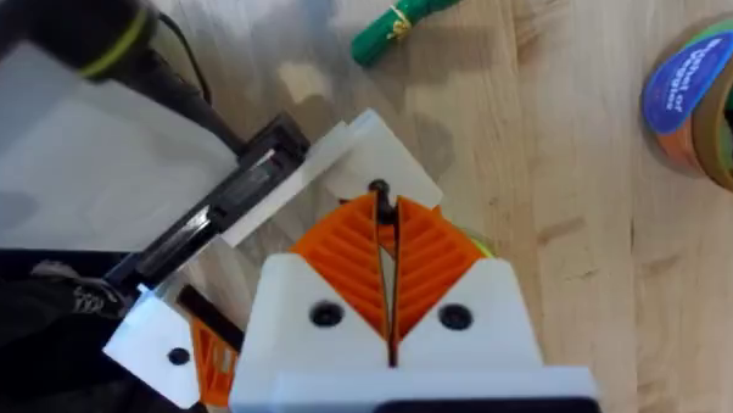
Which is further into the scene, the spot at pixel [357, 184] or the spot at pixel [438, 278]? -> spot at pixel [357, 184]
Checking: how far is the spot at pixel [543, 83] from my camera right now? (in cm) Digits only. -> 37.2
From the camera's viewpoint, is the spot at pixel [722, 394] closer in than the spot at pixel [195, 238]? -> No.
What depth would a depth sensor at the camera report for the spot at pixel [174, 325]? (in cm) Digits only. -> 22.4
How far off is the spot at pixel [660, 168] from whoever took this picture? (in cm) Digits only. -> 40.0
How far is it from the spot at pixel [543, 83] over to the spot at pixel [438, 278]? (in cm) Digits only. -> 29.9
